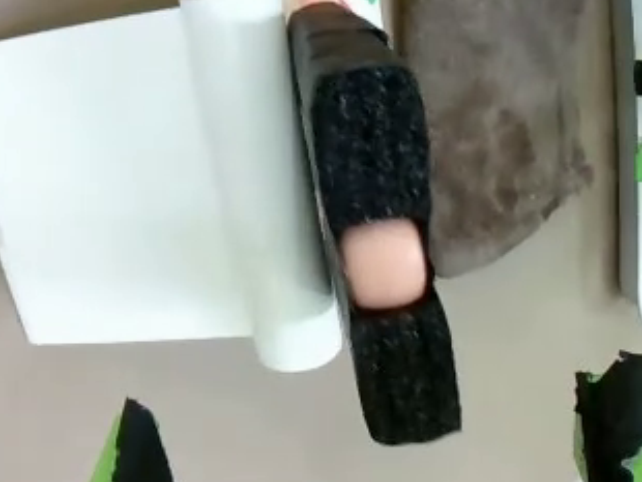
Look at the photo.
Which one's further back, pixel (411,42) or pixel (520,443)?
pixel (520,443)
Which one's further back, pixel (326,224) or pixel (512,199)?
pixel (512,199)
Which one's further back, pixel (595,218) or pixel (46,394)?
pixel (595,218)
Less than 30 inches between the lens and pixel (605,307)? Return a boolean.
true
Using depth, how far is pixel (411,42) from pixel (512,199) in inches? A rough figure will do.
around 5 inches
